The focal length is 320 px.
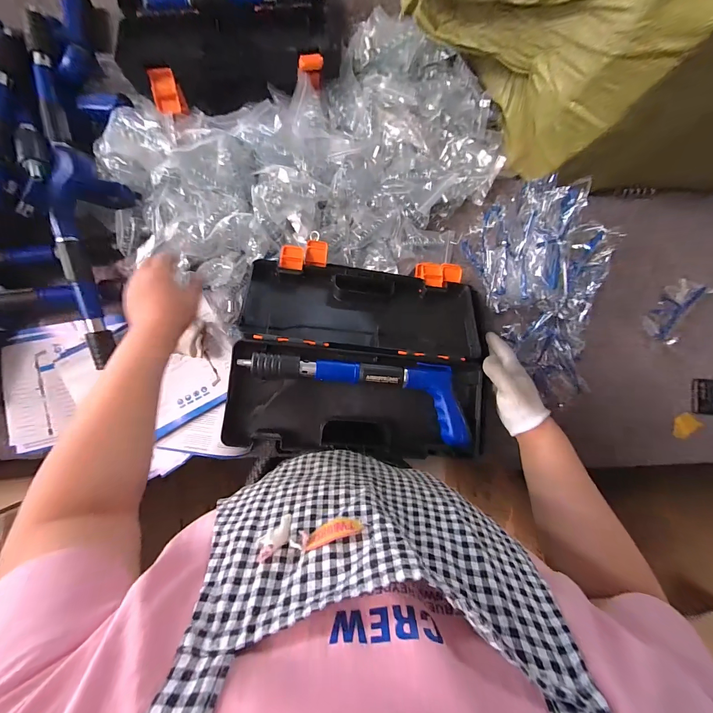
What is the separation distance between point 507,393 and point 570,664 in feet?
0.90

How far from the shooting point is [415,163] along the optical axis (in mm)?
572

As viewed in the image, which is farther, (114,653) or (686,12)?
(686,12)

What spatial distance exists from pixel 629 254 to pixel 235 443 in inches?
32.32

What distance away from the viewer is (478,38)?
1.761 feet

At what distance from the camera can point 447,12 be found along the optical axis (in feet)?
1.78

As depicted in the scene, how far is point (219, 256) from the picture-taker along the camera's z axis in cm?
55.9

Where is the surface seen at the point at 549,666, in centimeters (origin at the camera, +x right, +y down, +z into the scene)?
(10.6, 17.0, 17.8)

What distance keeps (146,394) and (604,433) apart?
0.86m

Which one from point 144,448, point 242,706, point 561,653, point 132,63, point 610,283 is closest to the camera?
point 242,706

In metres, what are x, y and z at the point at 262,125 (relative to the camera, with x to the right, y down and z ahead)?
(-0.150, -0.367, 0.515)

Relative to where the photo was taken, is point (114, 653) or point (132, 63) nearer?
point (114, 653)

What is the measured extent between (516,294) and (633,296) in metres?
0.29

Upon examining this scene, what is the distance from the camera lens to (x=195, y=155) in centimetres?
50.4

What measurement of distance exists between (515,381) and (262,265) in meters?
0.39

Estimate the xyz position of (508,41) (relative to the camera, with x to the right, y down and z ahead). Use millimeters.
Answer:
(249, -518, 532)

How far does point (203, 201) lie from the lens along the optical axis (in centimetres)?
52.3

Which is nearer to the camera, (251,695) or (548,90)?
(251,695)

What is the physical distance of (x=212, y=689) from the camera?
0.501 ft

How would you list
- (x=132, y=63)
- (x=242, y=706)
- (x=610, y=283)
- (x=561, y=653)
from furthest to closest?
(x=610, y=283)
(x=132, y=63)
(x=561, y=653)
(x=242, y=706)

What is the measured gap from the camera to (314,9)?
0.57 m

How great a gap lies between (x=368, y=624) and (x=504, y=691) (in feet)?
0.24

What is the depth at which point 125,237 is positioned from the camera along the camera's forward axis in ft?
1.77
